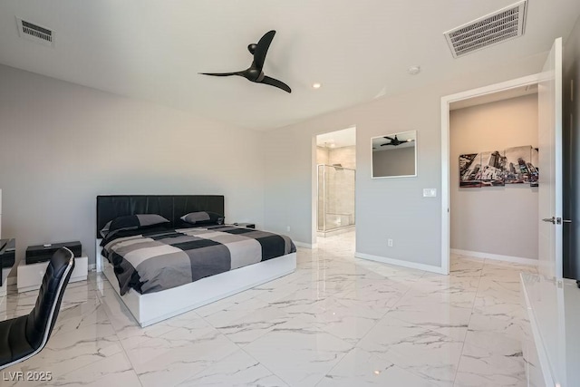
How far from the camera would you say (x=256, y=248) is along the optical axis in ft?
9.30

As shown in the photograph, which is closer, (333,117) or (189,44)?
(189,44)

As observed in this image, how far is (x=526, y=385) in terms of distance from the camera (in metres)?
1.39

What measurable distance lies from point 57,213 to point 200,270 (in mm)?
2419

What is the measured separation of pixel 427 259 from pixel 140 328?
135 inches

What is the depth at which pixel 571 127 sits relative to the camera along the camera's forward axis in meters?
2.28

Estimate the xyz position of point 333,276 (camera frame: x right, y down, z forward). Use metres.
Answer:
(0.58, 1.10, 3.21)

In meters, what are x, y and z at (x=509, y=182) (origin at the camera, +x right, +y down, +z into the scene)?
(3.43, -0.17, 3.81)

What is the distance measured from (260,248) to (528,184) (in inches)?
161

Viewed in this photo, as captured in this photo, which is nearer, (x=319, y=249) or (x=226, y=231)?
(x=226, y=231)

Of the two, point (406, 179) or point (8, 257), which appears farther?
point (406, 179)

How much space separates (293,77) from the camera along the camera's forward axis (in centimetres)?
311

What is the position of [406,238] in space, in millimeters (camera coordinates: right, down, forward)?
(1708, 664, 3580)

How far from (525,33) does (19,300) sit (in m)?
5.55

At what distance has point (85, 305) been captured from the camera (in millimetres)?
2369

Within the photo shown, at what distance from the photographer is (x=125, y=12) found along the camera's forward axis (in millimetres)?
2002

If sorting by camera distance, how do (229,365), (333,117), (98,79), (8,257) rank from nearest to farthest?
1. (229,365)
2. (8,257)
3. (98,79)
4. (333,117)

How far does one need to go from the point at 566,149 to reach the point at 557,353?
263 centimetres

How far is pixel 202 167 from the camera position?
470cm

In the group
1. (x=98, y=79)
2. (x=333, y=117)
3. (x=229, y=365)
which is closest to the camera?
(x=229, y=365)

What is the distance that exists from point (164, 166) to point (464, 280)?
186 inches

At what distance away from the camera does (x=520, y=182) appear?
372 cm

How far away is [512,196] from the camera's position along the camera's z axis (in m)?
3.80
